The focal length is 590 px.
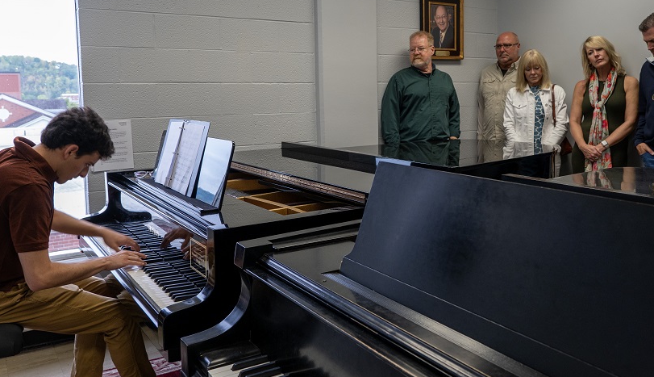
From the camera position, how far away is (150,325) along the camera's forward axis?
177 cm

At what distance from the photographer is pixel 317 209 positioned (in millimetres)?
2147

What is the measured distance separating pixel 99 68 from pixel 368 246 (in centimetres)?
288

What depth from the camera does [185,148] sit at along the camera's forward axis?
2265 mm

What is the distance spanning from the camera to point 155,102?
3.78 meters

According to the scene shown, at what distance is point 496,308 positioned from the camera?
92 cm

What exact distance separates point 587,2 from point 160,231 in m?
3.79

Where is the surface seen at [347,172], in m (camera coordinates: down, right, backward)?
(-0.06, 0.08, -2.35)

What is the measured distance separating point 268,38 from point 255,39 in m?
0.10

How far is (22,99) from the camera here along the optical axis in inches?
137

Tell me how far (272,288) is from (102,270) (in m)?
0.88

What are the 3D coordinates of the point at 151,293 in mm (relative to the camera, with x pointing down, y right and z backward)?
(320, -537, -1816)

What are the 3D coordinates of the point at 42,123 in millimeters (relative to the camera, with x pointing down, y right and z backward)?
(-385, -1694, -3543)

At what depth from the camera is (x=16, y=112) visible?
3.46 meters

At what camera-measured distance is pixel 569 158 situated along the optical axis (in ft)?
14.7

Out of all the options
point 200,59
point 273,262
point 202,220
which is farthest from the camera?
point 200,59

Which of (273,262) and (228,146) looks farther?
(228,146)

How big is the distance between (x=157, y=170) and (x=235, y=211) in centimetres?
84

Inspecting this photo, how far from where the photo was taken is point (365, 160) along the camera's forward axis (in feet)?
8.46

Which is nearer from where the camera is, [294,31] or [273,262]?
[273,262]

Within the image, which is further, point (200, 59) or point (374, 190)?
point (200, 59)

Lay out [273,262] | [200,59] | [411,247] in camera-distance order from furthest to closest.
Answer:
1. [200,59]
2. [273,262]
3. [411,247]

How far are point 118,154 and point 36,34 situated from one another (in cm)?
82
